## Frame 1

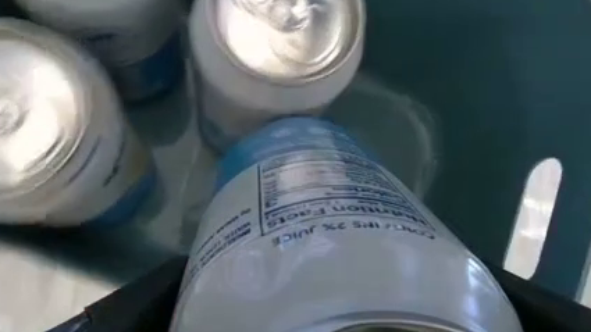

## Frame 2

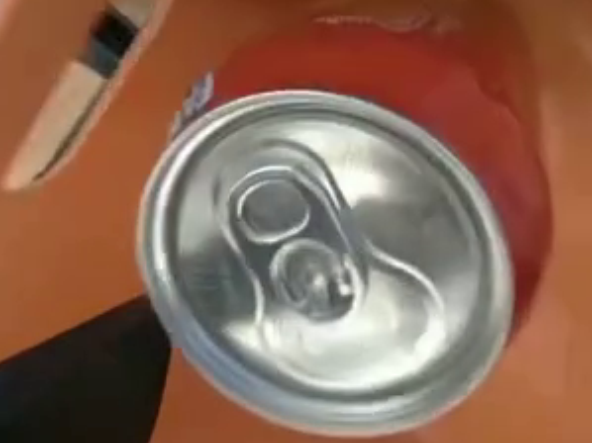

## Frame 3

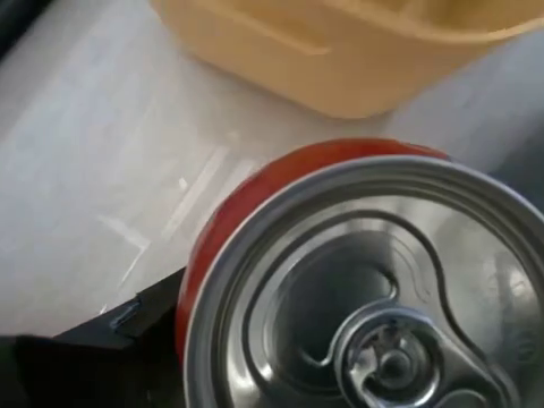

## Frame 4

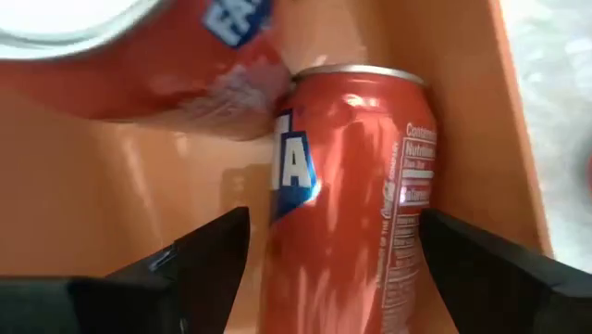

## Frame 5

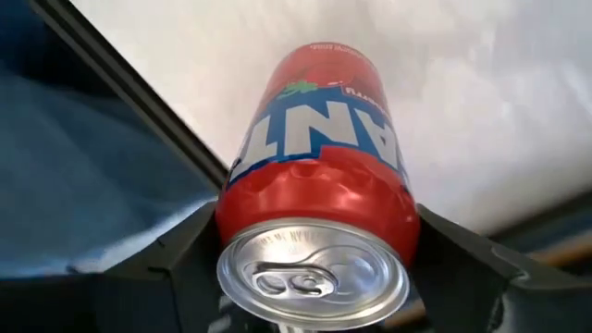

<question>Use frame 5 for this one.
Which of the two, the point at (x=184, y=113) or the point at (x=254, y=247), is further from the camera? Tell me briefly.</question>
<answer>I think the point at (x=184, y=113).</answer>
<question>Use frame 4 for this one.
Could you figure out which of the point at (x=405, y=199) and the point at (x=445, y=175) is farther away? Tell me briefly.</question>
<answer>The point at (x=445, y=175), it's more distant.</answer>
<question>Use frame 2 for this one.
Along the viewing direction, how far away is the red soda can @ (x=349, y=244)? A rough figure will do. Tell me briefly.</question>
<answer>The red soda can @ (x=349, y=244) sits about 9 cm away.</answer>
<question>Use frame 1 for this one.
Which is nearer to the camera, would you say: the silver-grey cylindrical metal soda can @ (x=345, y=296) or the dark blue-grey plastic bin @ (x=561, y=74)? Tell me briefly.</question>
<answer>The silver-grey cylindrical metal soda can, it seems.</answer>
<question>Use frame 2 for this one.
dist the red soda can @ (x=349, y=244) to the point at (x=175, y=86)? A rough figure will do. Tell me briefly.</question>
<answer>It comes to 7 cm.</answer>
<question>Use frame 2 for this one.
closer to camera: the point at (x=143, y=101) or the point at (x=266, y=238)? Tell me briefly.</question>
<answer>It's the point at (x=266, y=238).</answer>
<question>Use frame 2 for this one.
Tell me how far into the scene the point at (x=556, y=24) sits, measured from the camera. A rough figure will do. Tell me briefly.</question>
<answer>18 cm, roughly.</answer>
